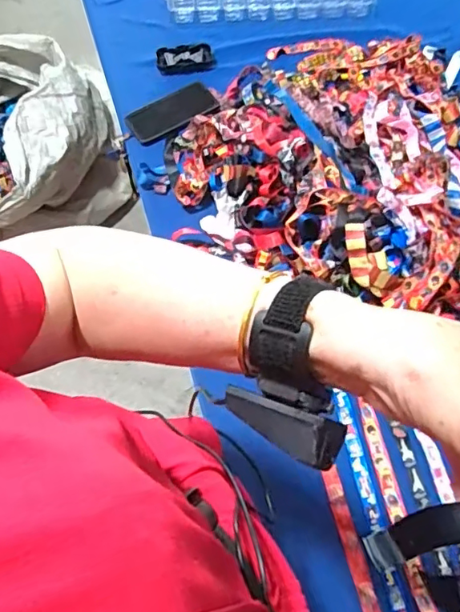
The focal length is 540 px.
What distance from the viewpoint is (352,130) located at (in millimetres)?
880

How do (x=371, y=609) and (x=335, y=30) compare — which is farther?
(x=335, y=30)

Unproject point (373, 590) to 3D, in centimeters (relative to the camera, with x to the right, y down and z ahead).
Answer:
(16.3, 32.3, 68.0)

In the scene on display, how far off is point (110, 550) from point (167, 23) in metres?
1.094

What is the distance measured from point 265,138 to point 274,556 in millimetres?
625

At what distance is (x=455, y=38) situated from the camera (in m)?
1.045

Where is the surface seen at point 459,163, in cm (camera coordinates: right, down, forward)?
(35.8, -23.0, 84.4)

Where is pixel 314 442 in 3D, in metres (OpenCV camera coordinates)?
(0.043, 0.068, 0.294)

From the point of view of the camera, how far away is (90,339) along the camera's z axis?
35.8 centimetres

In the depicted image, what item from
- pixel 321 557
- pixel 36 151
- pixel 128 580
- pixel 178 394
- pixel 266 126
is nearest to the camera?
pixel 128 580

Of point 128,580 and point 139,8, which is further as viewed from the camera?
point 139,8

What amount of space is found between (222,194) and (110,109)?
95.9cm

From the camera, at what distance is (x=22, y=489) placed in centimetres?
19.4

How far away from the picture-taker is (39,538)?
0.187 metres

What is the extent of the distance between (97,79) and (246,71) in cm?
119.3

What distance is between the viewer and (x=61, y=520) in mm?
194

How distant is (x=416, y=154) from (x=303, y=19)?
0.451 metres

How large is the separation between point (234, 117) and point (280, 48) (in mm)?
240

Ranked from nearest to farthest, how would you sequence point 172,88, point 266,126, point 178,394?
1. point 178,394
2. point 266,126
3. point 172,88

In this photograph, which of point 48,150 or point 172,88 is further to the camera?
point 48,150

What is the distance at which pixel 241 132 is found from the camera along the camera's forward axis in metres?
0.855

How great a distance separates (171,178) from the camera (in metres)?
0.902

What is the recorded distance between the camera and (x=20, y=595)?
0.178 m
